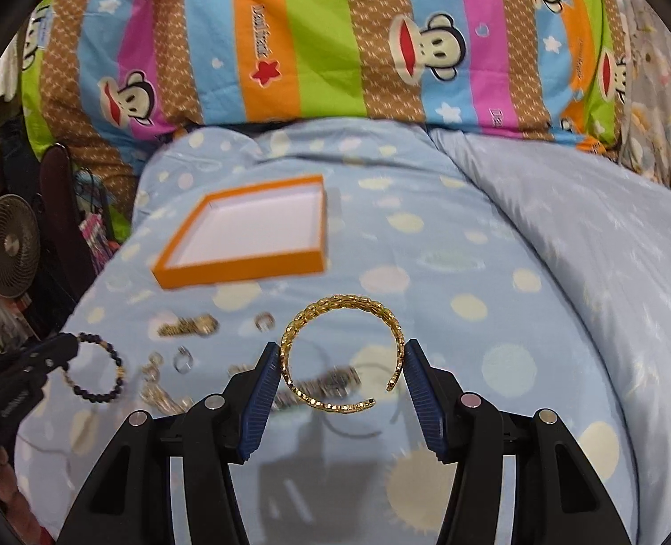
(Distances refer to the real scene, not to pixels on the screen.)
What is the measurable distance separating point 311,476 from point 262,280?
7.70 inches

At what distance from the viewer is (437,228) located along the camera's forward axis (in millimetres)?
326

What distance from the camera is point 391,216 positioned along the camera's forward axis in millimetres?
359

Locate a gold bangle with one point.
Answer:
(342, 319)

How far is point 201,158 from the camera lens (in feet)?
1.956

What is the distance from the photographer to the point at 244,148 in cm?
58.3

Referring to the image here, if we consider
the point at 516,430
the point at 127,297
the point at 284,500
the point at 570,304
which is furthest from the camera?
the point at 127,297

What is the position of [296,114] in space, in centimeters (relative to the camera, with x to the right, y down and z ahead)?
(-9.2, -36.5, 55.6)

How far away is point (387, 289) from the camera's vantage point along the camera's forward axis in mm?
254

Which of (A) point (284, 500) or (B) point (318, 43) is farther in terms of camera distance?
(B) point (318, 43)

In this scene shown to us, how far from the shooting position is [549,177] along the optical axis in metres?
0.361

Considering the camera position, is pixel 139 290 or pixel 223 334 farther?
pixel 139 290

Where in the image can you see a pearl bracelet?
[157,397]

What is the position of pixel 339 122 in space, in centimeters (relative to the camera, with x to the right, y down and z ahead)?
(0.7, -33.5, 54.8)

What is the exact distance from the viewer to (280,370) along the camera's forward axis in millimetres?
112

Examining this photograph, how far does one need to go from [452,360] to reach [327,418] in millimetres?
101

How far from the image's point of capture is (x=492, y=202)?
0.364 metres

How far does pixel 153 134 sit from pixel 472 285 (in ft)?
2.606

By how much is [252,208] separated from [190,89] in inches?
17.16
